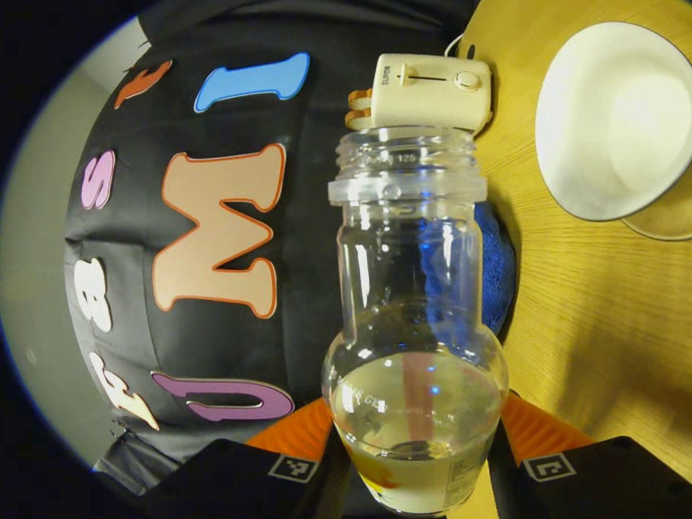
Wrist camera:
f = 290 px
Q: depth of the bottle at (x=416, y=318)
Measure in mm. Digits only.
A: 77
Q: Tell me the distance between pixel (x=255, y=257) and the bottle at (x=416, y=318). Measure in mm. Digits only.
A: 488
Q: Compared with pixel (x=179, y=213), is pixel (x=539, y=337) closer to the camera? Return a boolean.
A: true
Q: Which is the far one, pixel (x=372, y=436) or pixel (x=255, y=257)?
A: pixel (x=255, y=257)
